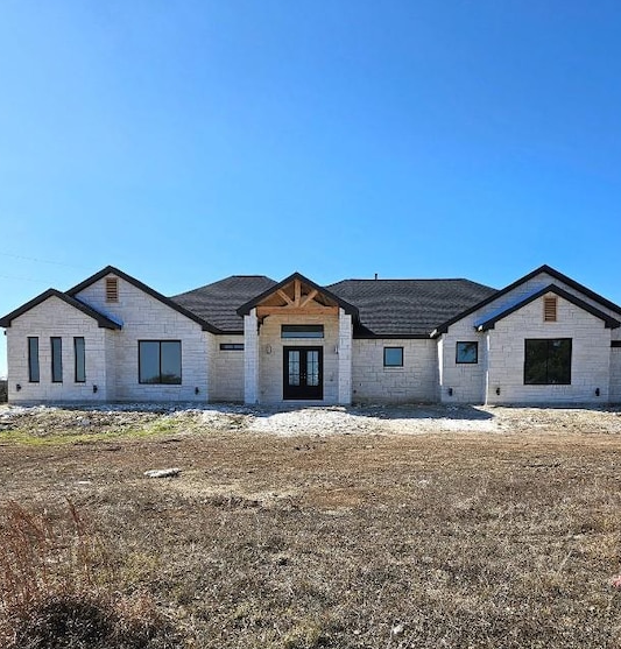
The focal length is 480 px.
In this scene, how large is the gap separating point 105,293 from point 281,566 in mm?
17652

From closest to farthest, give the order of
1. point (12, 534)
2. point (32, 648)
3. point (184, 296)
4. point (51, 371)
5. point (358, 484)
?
point (32, 648) < point (12, 534) < point (358, 484) < point (51, 371) < point (184, 296)

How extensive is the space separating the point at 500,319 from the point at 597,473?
11.4 metres

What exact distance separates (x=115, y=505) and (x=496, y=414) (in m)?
13.1

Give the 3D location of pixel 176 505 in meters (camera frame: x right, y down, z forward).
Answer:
(-1.63, 2.21, 5.90)

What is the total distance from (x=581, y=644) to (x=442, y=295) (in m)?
21.3

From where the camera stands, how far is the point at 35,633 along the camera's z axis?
2.98 metres

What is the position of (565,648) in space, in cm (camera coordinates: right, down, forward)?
(156, 198, 285)

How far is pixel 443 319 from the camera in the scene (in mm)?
21187

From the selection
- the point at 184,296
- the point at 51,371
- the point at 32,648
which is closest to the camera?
the point at 32,648

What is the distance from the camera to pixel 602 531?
4.74 m

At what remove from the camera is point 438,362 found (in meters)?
19.8

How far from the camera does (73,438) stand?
39.6 feet

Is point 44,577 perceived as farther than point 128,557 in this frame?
No

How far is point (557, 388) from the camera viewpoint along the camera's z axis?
17.9 meters

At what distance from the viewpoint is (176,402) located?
18.7 m

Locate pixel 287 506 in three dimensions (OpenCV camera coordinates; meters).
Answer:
(-0.28, 2.22, 5.85)

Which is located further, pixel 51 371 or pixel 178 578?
pixel 51 371

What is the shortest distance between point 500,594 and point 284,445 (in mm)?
7447

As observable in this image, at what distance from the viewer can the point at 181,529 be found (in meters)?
4.97

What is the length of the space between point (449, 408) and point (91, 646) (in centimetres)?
1592

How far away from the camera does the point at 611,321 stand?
698 inches

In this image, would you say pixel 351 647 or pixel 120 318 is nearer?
pixel 351 647
